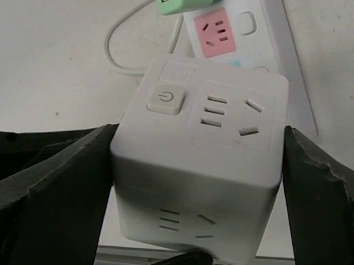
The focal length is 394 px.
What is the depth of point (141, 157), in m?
0.130
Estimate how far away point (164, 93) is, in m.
0.151
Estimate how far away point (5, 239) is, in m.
0.071
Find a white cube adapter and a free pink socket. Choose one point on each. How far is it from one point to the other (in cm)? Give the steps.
White cube adapter: at (200, 148), depth ≈ 13.4 cm
Free pink socket: at (216, 33), depth ≈ 30.6 cm
Gap across the image ≈ 6.6 cm
Depth gap = 30.6 − 13.4 = 17.2 cm
Straight-line distance = √(gap across the image² + depth gap²) = √(6.6² + 17.2²) = 18.4 cm
